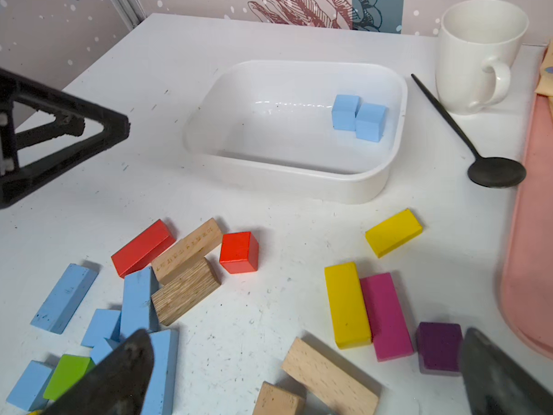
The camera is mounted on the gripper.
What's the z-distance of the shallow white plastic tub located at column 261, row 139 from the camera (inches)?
Approximately 16.4 inches
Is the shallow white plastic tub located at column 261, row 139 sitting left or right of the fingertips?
Left
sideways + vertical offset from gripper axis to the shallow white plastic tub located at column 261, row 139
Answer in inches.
Left: 2.5 inches / down: 2.5 inches
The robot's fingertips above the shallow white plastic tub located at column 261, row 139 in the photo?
Nope
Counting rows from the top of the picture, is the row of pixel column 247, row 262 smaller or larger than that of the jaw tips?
Smaller
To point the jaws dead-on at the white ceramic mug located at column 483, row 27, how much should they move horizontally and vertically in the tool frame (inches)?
Right: 7.8 inches / up: 2.6 inches
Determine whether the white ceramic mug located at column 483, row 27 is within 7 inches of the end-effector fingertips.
Nope
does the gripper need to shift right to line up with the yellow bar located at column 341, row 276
Yep
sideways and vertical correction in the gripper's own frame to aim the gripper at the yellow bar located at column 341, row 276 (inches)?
Right: 1.1 inches / down: 4.3 inches
